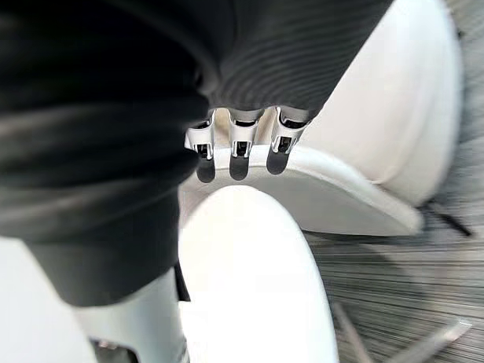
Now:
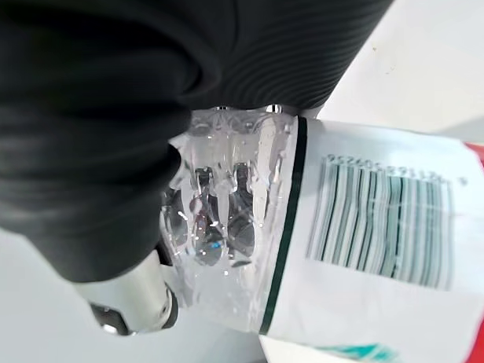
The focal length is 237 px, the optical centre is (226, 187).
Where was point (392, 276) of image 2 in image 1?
out of view
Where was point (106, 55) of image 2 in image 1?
on the gripper
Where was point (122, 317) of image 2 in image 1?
on the gripper
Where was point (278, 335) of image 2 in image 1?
out of view
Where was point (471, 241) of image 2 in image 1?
out of view
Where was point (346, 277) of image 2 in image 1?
out of view
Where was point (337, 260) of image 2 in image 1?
out of view
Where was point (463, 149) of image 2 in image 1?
out of view
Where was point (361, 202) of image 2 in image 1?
out of view
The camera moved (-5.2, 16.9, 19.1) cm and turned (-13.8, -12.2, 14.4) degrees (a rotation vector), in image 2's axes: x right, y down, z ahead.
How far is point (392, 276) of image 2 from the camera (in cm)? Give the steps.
Same point in image 1: out of view, so can't triangulate
Depth by eye ≈ 6.3 cm
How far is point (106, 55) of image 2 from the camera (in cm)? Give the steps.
Same point in image 1: it moves with the camera, so can't triangulate
Depth by eye ≈ 4.0 cm
